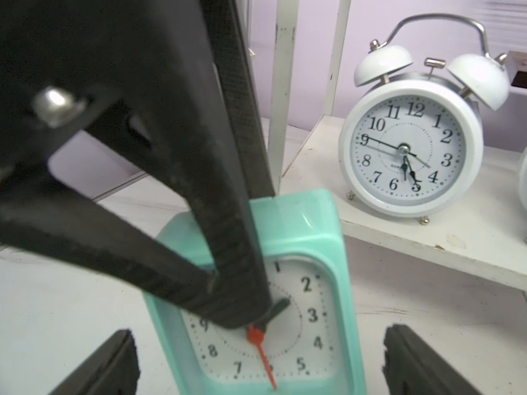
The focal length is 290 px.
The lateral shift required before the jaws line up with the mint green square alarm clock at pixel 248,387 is four millimetres to the left.
